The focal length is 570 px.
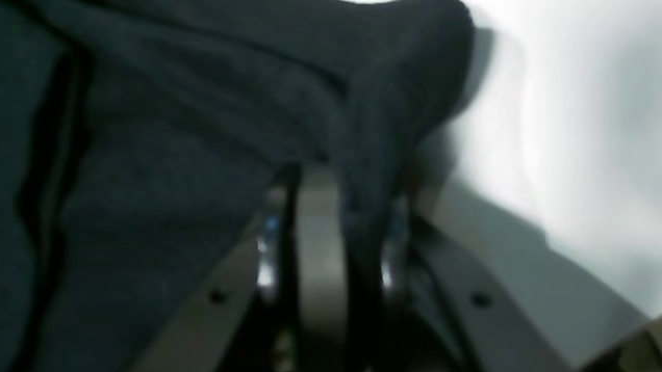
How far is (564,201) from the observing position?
11.4 centimetres

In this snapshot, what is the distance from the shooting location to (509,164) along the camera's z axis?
0.392 ft

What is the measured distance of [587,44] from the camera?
0.112 m

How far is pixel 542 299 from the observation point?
11.6 centimetres

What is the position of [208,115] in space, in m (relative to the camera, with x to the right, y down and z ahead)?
(-0.030, -0.017, 0.145)

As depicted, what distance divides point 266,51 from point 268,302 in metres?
0.068

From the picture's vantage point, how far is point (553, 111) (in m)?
0.115

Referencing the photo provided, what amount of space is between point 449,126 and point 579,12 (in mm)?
32

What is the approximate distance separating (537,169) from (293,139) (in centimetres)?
5.4

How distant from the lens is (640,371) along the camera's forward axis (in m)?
0.680

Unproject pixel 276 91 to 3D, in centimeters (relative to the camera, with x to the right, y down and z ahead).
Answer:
(-1.2, -2.0, 13.1)

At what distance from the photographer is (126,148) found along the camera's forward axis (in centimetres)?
15.9

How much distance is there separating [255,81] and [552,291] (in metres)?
0.080

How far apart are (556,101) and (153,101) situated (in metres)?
0.100

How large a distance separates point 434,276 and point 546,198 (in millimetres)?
42

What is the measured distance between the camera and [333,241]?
95 mm

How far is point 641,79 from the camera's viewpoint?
10.7cm

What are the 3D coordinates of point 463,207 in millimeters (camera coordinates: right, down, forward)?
(29, 5, 124)
